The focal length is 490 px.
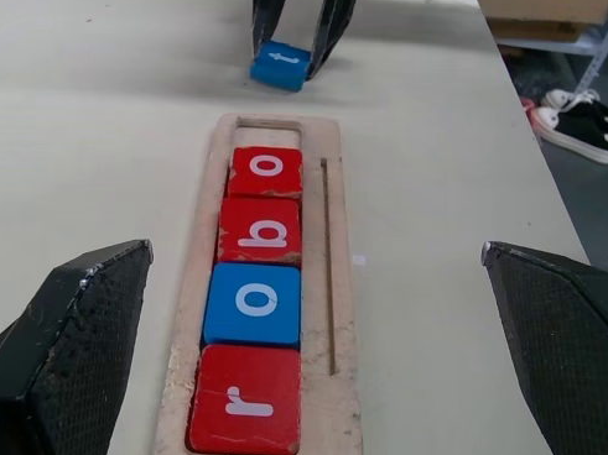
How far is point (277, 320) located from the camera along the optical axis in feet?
0.519

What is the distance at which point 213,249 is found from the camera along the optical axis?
183mm

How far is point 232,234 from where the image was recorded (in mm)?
182

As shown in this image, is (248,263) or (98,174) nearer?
(248,263)

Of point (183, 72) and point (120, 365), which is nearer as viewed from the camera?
point (120, 365)

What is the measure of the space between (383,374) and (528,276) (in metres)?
0.082

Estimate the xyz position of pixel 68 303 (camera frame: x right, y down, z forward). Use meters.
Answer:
(-0.033, 0.011, 0.067)

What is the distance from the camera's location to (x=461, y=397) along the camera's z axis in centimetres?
15.7

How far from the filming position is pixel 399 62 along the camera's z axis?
29.4cm

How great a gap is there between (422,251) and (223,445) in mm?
107

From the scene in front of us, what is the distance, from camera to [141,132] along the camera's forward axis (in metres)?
0.234

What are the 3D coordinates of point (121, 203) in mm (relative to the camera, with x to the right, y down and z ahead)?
(-77, -10, 202)

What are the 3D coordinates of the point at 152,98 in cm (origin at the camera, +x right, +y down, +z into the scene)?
(-8.0, -6.9, 25.4)

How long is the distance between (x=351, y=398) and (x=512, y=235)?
104 mm

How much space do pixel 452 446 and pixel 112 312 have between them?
0.372ft

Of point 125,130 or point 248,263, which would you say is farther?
point 125,130

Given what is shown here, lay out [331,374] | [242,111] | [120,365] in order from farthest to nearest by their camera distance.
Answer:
[242,111], [331,374], [120,365]

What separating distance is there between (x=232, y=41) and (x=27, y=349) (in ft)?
0.895

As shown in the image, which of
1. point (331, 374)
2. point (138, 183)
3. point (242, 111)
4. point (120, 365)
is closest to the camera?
point (120, 365)

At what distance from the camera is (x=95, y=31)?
294 mm

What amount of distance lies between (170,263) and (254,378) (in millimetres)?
62

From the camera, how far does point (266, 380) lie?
14.4 cm

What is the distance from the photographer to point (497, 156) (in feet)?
0.791
